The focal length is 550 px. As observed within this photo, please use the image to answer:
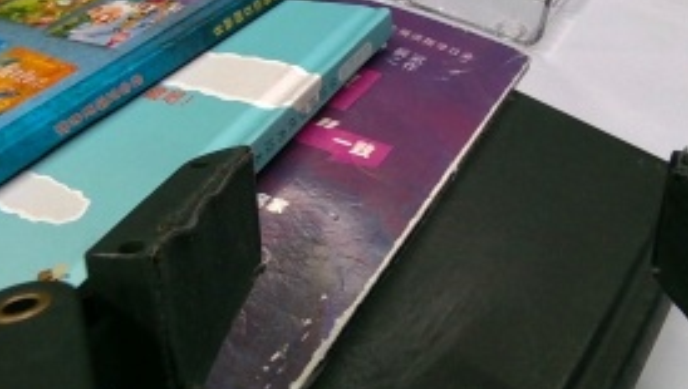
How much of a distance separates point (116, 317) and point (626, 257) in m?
0.130

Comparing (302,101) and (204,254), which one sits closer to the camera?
(204,254)

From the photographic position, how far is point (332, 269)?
0.140m

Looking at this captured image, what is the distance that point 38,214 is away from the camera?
0.145m

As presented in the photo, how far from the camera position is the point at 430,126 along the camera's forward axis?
0.563ft

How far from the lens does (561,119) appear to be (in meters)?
0.181

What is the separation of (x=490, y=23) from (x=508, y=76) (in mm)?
106

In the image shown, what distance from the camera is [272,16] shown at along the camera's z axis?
20.1cm

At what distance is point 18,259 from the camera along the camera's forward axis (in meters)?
0.134

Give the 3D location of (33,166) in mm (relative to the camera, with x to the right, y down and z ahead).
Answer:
(-84, -8, 161)

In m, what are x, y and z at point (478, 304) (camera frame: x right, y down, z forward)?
(0.035, 0.028, 0.140)

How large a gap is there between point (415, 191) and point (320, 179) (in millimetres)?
28

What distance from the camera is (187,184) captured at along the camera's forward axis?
3.37 inches

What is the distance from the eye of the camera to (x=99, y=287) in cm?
7.1

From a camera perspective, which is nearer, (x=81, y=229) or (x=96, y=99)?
(x=81, y=229)

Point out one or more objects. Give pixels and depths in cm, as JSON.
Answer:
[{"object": "black book", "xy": [508, 289], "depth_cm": 14.2}]

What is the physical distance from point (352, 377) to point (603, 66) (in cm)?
21.1

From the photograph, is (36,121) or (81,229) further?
(36,121)
